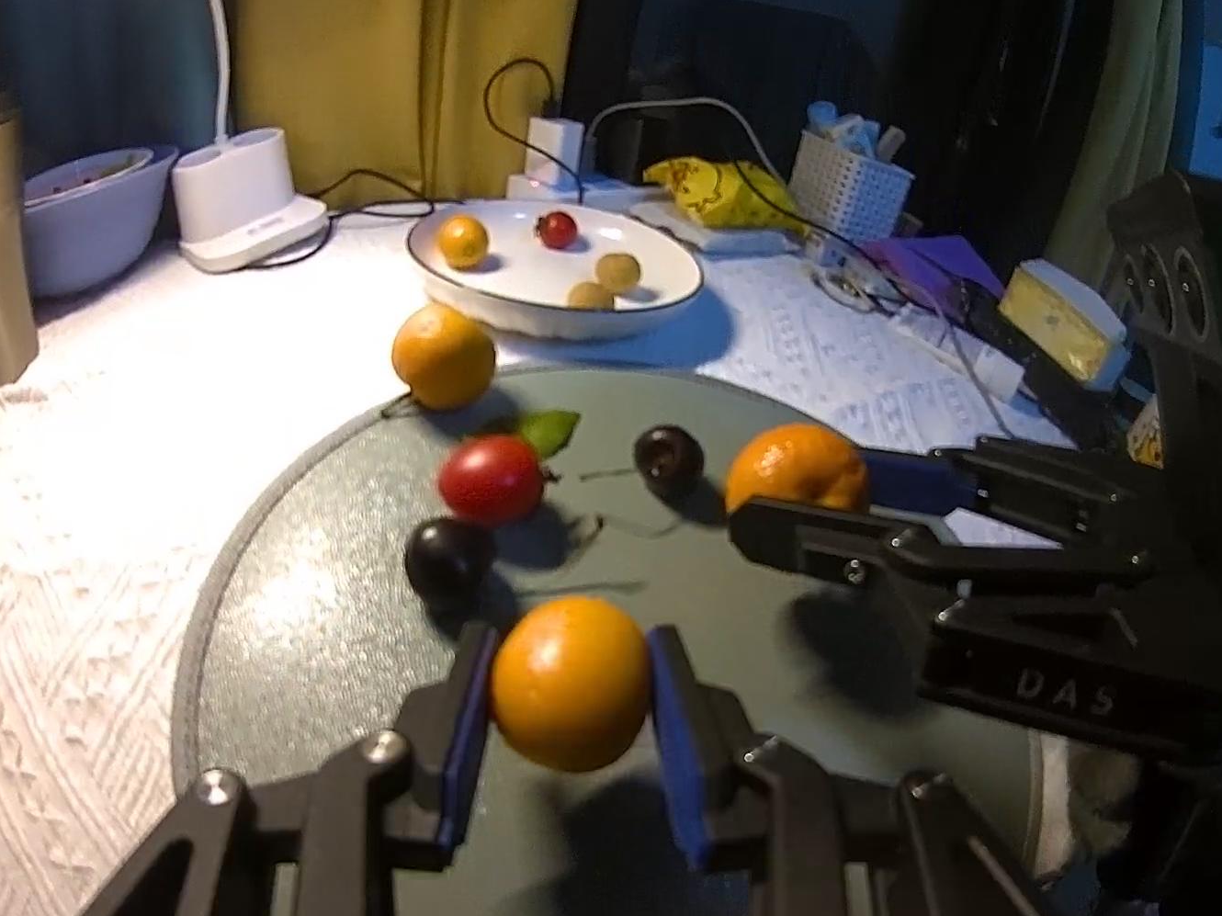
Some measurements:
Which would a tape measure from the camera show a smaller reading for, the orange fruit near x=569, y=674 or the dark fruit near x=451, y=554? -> the orange fruit
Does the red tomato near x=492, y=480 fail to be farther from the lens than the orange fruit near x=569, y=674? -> no
